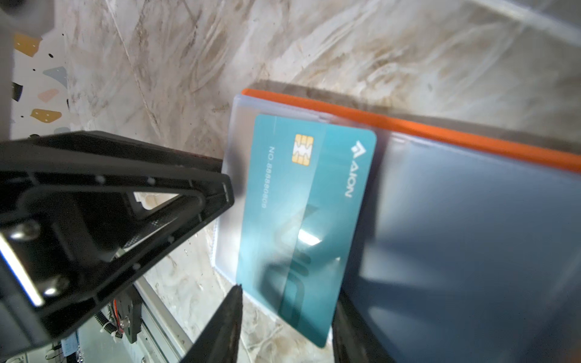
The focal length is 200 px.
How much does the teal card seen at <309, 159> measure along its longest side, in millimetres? 88 mm.
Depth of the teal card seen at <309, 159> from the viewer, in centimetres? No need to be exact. 8 cm.
